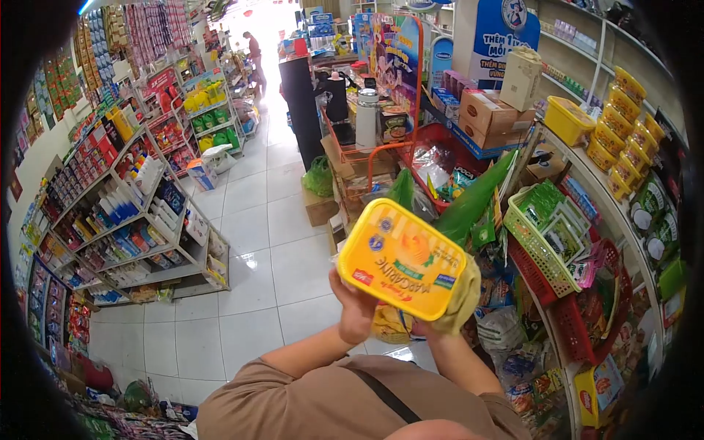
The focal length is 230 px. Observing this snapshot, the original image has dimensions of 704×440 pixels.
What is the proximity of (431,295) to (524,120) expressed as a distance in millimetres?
724

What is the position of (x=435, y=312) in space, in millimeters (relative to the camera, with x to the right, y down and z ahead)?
(115, 144, 276)

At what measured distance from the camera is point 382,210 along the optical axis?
0.927ft

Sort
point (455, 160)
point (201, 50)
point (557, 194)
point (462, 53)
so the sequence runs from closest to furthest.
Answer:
point (557, 194), point (462, 53), point (455, 160), point (201, 50)

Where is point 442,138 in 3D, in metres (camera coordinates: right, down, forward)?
(0.455, -0.363, 1.046)

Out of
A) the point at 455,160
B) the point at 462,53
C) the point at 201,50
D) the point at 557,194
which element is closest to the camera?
the point at 557,194

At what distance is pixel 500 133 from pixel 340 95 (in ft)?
2.369

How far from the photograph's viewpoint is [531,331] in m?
0.620

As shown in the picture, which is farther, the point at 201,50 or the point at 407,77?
the point at 201,50

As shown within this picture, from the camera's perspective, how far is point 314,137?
170.7cm

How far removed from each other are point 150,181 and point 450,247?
4.593ft

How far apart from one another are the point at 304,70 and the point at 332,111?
0.685 m

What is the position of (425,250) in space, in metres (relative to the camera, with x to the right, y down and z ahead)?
(0.096, 0.055, 0.289)

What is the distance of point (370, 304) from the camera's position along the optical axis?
0.335m

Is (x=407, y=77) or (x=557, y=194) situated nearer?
(x=557, y=194)

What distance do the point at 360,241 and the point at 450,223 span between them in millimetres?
578

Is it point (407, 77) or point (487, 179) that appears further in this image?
point (407, 77)

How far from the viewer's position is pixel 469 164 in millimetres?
914

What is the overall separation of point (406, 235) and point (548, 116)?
18.12 inches

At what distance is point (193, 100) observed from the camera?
2062 mm

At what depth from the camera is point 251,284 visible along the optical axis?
5.195 ft

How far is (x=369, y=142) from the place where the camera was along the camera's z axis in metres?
0.821

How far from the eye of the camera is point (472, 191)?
2.113 ft
